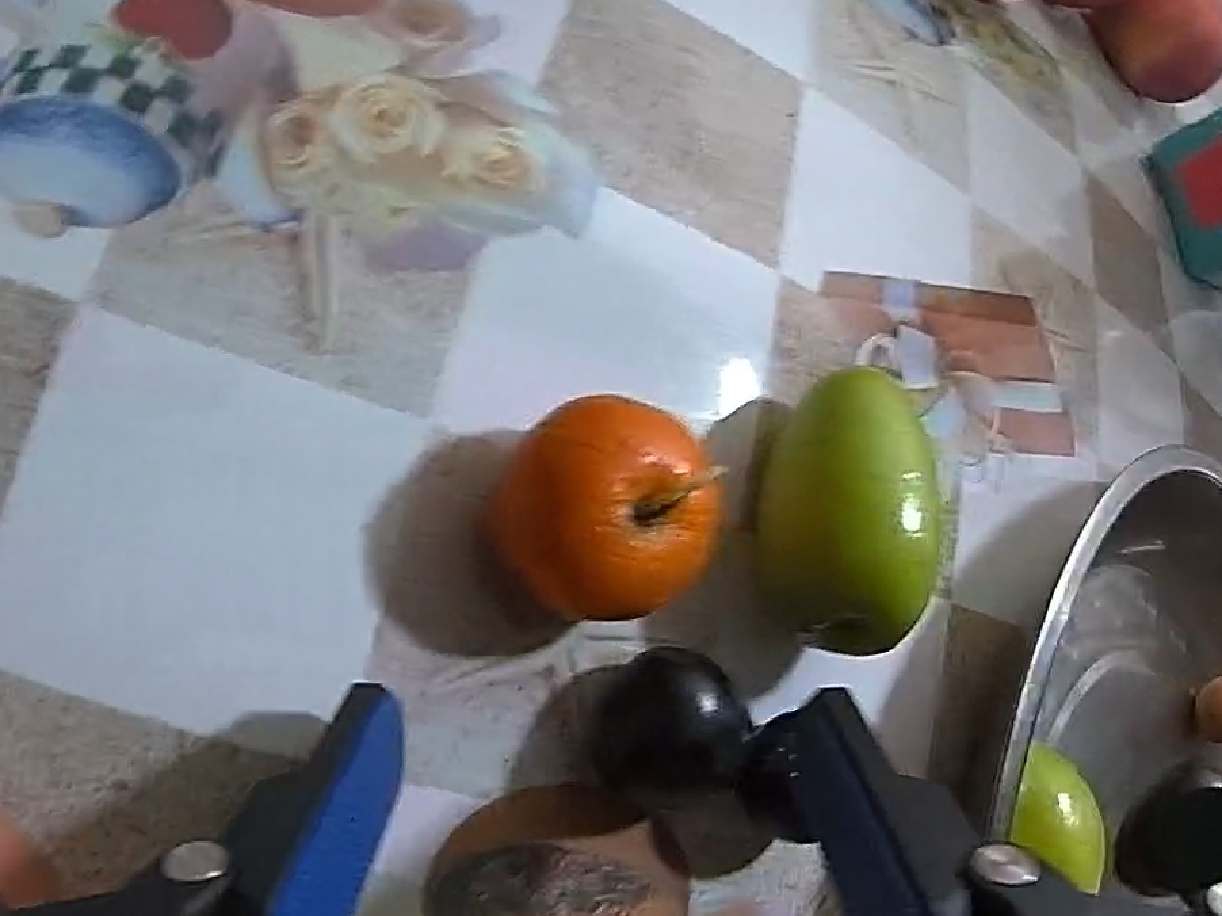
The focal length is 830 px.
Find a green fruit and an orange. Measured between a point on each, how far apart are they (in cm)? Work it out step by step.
Green fruit: pixel (847, 531), depth ≈ 14.2 cm
Orange: pixel (606, 507), depth ≈ 12.5 cm
Offset in the image plane ≈ 4.3 cm
Depth offset = 14.2 - 12.5 = 1.7 cm
Distance = √(offset in the image plane² + depth offset²) = √(4.3² + 1.7²) = 4.6 cm
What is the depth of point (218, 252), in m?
0.132
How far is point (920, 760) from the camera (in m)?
0.180
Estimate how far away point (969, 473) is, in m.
0.203
